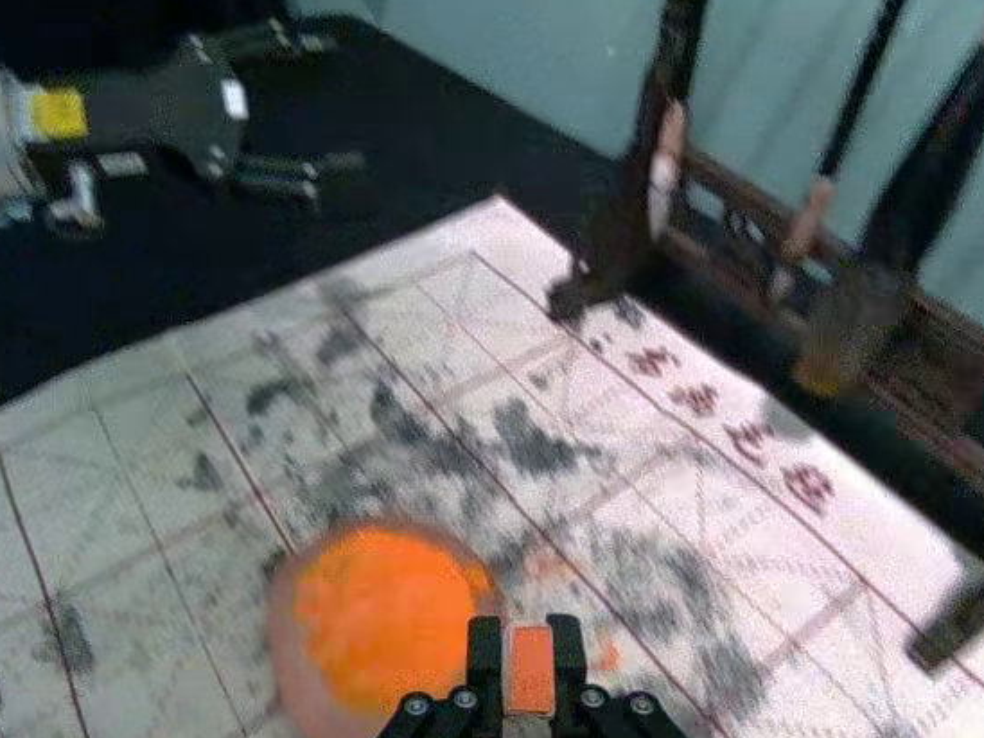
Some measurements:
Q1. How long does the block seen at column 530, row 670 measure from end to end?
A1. 1.8 centimetres.

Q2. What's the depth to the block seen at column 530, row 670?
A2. 15.0 centimetres.

